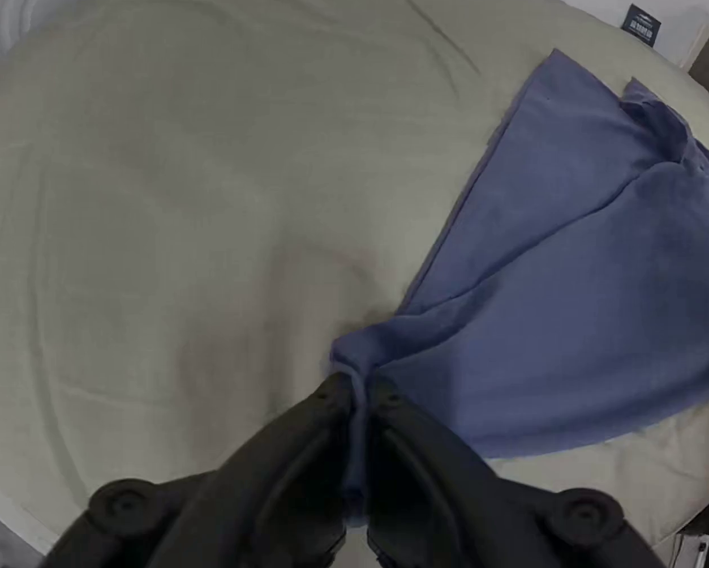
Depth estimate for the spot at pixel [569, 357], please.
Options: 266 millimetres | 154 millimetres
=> 154 millimetres
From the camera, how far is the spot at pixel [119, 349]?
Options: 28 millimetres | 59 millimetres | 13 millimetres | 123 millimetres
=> 123 millimetres
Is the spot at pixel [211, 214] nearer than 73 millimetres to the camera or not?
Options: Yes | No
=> No
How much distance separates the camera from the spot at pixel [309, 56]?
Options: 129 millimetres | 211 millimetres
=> 211 millimetres
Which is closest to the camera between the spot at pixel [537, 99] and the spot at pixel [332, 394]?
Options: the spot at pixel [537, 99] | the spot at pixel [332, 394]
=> the spot at pixel [332, 394]
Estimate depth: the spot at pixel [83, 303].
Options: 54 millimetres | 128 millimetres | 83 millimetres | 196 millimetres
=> 128 millimetres
